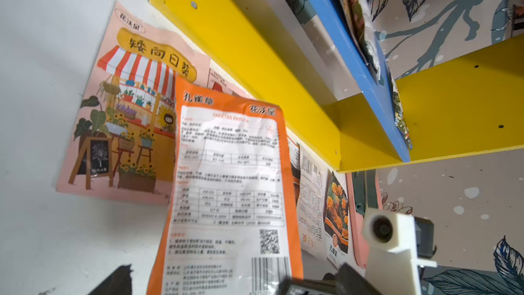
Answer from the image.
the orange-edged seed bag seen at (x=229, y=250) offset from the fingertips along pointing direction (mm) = 41
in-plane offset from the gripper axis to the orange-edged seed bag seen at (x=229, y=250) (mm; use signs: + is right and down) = (-4, 36)
